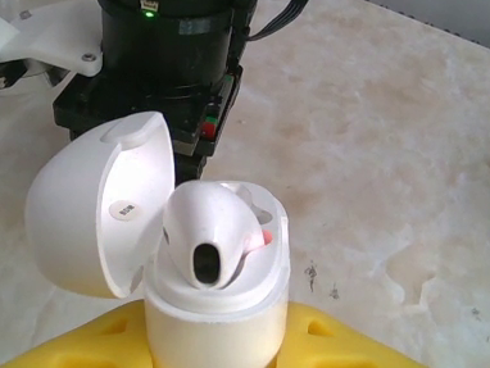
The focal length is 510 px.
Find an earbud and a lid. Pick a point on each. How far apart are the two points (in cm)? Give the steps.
Earbud: pixel (211, 225), depth: about 6.5 cm
Lid: pixel (94, 217), depth: about 6.2 cm
Offset in the image plane: about 1.4 cm
Depth offset = 6.5 - 6.2 = 0.3 cm
Straight-line distance = sqrt(offset in the image plane^2 + depth offset^2) = sqrt(1.4^2 + 0.3^2) = 1.4 cm
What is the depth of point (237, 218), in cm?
6.9
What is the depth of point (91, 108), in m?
0.21
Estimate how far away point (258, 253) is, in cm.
7.2
